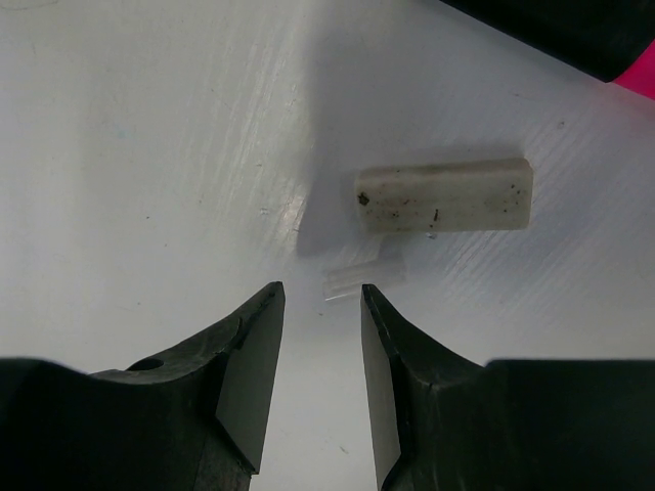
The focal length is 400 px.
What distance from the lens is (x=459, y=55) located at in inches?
4.47

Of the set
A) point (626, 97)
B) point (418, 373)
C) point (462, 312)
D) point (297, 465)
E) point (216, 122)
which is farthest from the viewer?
point (297, 465)

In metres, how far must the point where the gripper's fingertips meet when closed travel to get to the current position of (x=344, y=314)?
0.027

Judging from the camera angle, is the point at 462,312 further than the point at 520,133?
Yes

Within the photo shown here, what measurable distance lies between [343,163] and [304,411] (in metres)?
0.139

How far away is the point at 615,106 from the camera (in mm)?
113

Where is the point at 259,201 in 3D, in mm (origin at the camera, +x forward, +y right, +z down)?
(150, -29, -16)

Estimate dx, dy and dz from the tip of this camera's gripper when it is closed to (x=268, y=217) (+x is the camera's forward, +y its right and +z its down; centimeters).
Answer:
(0.4, -2.0, -2.9)

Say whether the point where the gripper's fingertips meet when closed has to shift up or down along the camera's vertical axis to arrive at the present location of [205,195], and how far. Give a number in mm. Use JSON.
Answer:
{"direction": "up", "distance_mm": 37}

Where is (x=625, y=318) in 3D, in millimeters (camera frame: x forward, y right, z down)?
(148, 108, 28)

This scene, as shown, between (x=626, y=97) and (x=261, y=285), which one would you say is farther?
(x=261, y=285)

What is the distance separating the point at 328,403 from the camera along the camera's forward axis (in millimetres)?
204

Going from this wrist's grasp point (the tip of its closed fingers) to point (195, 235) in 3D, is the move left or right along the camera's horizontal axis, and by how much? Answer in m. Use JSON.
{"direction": "left", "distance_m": 0.052}

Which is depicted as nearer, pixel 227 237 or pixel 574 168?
pixel 574 168

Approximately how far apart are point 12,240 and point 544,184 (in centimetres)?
22.6

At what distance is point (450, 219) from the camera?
5.04 inches

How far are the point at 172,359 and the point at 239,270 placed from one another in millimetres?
91

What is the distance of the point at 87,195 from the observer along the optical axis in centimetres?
16.4

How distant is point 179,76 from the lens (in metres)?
0.131

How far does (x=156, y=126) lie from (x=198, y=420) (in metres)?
0.113

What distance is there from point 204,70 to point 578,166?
4.80 inches

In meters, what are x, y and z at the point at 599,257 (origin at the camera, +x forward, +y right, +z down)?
(0.137, 0.091, 0.005)

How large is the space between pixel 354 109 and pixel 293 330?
102 millimetres

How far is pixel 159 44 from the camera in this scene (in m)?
0.127

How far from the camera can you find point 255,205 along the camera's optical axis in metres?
0.151

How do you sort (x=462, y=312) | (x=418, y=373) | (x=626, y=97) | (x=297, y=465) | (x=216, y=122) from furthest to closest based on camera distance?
(x=297, y=465) > (x=462, y=312) > (x=216, y=122) > (x=626, y=97) > (x=418, y=373)

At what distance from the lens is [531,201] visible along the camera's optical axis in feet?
0.431
